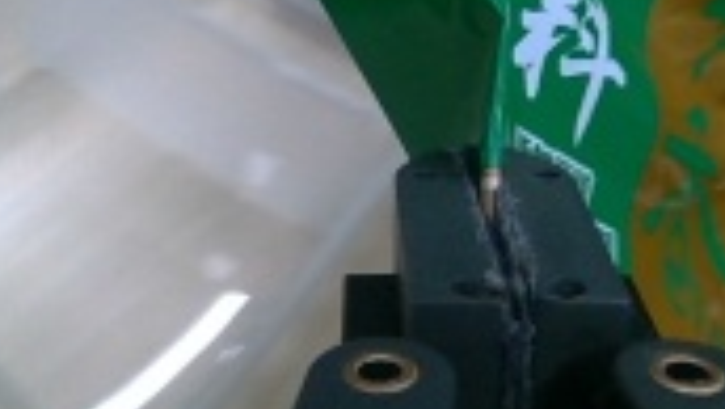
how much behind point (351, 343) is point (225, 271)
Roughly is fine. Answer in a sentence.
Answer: Behind point (351, 343), at a greater camera distance, sits point (225, 271), by 199 mm.
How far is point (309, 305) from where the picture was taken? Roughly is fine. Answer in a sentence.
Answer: The camera is separated from point (309, 305) by 270 mm.
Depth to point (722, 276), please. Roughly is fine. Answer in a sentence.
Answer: From the lens, point (722, 276) is about 169 mm away.
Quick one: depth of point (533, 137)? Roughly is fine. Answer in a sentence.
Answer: In camera coordinates, point (533, 137) has a depth of 134 mm.
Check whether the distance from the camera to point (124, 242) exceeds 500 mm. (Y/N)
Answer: N
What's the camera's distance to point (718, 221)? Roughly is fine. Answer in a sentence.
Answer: The distance between the lens and point (718, 221) is 167 mm.
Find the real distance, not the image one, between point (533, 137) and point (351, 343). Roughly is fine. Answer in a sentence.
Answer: The vector from point (533, 137) to point (351, 343) has a length of 67 mm.
